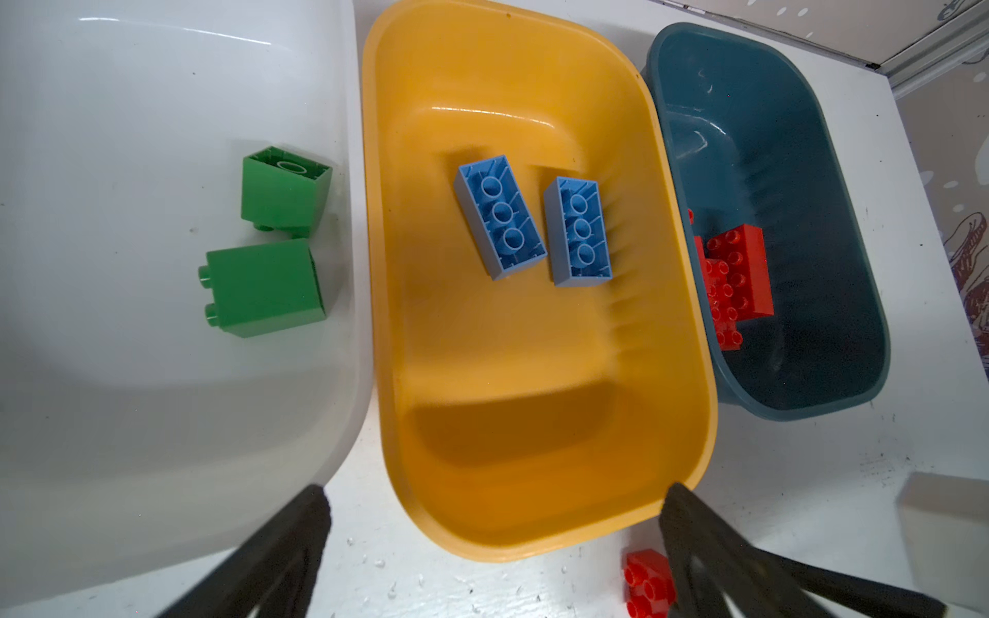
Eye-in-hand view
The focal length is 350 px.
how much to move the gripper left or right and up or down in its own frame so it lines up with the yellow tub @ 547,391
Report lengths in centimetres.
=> right: 3.6; down: 5.5
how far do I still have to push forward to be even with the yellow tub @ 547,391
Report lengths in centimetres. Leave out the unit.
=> 10.8
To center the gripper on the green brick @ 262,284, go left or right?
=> left
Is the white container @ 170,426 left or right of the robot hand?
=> left
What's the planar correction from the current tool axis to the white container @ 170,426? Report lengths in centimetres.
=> left: 14.3; down: 2.9
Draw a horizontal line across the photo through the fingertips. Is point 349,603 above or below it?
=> Below
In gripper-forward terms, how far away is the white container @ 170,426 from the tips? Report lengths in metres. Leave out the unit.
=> 0.056
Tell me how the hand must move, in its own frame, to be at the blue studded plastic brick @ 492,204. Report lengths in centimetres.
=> right: 0.3; up: 4.2; forward: 15.2
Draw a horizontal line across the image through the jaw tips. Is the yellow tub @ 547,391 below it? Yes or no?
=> No
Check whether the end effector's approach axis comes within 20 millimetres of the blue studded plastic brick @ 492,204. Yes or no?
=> No
